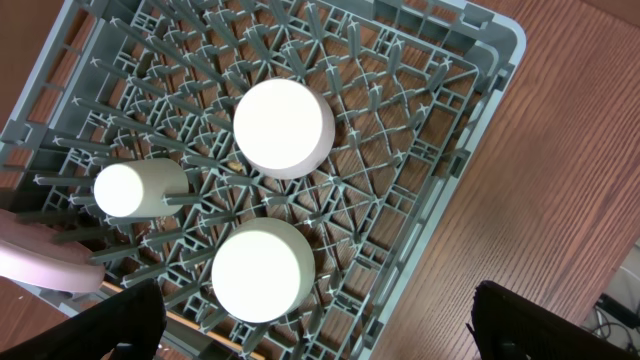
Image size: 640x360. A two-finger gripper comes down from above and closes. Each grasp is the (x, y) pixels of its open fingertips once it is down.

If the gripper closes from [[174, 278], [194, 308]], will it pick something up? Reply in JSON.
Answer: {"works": true}

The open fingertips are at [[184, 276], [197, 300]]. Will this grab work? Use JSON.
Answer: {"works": true}

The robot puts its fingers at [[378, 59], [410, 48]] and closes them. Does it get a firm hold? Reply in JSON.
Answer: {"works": true}

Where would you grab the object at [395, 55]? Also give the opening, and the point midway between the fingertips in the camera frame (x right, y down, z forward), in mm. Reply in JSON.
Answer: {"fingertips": [[387, 36], [394, 79]], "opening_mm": 52, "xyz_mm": [85, -140, 374]}

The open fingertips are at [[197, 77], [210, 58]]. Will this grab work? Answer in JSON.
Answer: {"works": true}

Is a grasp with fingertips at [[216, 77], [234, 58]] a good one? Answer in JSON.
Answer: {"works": false, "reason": "misses"}

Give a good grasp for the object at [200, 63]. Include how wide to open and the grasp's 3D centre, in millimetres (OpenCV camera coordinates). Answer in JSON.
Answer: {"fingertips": [[197, 79], [214, 60]], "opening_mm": 34, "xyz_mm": [-144, -141, 419]}

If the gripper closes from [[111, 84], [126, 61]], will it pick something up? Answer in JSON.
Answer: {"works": true}

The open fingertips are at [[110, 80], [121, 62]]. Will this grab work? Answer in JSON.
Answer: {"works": true}

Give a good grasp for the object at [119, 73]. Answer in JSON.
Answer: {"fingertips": [[104, 89], [132, 57]]}

